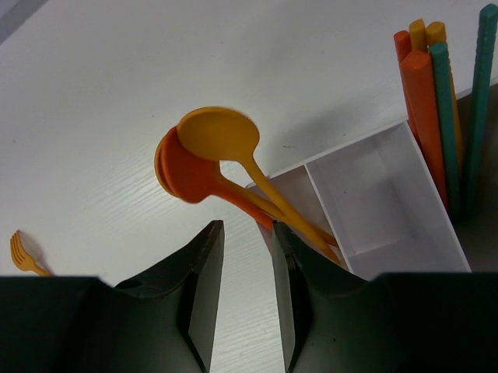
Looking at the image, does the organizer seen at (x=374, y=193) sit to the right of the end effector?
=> Yes.
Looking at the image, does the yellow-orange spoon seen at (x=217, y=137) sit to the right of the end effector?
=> No.
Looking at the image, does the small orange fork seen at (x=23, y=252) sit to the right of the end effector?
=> No.
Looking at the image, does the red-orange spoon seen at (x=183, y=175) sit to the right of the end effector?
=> No.
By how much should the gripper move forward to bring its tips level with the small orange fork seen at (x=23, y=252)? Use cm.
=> 8.0 centimetres.
